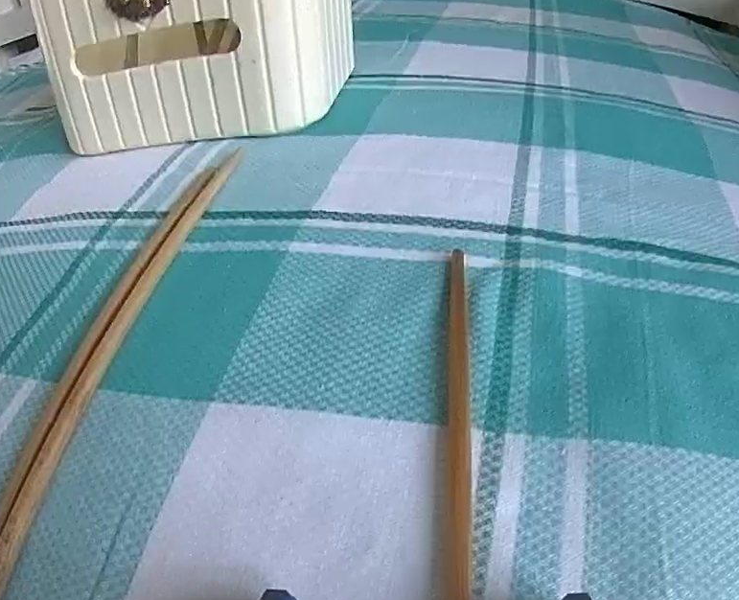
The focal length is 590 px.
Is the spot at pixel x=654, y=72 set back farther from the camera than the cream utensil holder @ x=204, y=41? Yep
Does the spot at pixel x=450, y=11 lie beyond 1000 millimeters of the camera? Nope
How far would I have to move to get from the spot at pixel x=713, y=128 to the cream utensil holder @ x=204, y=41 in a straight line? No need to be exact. Measured point to point, the spot at pixel x=713, y=128 and the cream utensil holder @ x=204, y=41 are 287 millimeters apart.
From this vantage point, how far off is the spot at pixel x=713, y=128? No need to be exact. The estimated depth of the spot at pixel x=713, y=128 from the camera is 307 millimeters.
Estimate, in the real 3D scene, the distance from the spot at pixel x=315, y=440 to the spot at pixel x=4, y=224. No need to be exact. The segment joining the spot at pixel x=315, y=440 and the spot at pixel x=4, y=224 has a length of 229 millimeters.
